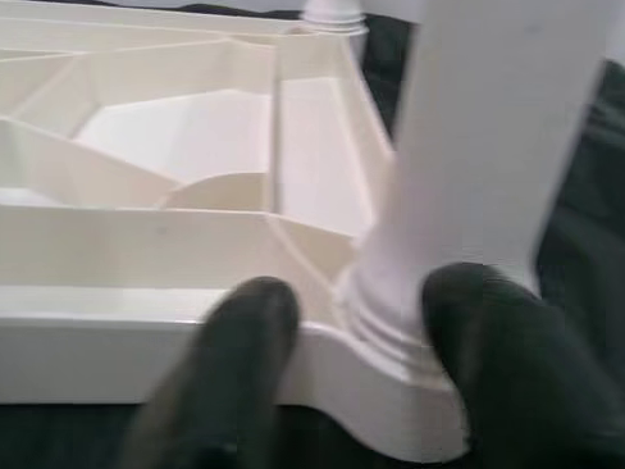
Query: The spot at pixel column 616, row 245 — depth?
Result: 9.2 inches
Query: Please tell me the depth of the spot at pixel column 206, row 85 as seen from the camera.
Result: 12.2 inches
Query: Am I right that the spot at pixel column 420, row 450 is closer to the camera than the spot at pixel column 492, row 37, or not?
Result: No
